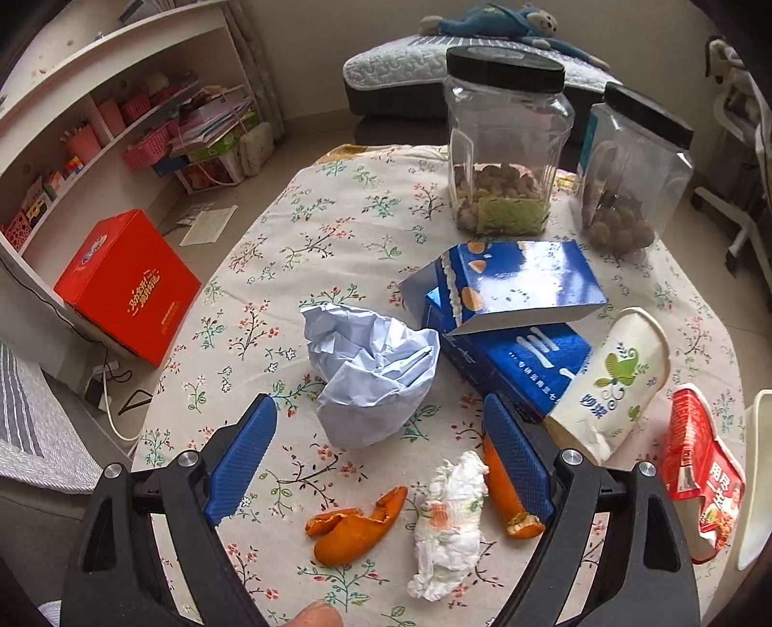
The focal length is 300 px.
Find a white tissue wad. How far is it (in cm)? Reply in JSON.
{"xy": [376, 364], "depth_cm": 14.6}
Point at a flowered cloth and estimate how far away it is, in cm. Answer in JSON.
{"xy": [357, 223], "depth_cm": 28.6}
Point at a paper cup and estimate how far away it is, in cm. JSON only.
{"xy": [601, 405], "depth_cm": 11.6}
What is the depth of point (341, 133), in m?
0.995
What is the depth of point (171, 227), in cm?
89.7
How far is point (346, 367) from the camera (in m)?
0.134
